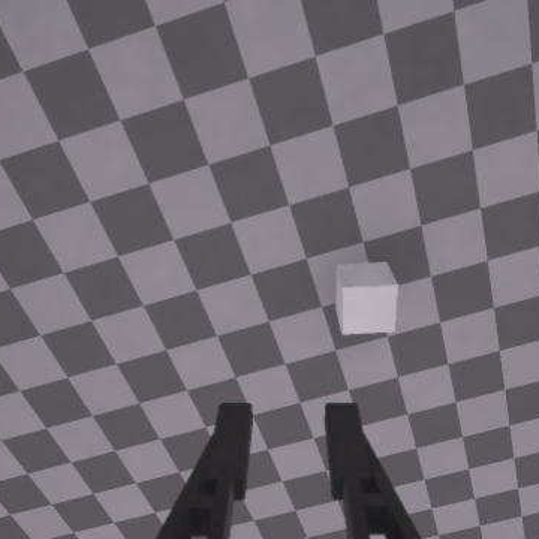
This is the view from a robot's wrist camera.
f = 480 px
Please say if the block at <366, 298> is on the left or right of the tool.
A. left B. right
B. right
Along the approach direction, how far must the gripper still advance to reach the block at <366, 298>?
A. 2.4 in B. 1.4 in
A. 2.4 in
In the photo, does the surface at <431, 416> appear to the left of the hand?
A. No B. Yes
A. No
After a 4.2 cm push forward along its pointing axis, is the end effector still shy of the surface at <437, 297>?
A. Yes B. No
A. Yes
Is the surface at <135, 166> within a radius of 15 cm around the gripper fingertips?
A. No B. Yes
B. Yes
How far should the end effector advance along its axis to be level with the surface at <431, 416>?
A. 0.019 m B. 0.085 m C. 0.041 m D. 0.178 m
B. 0.085 m
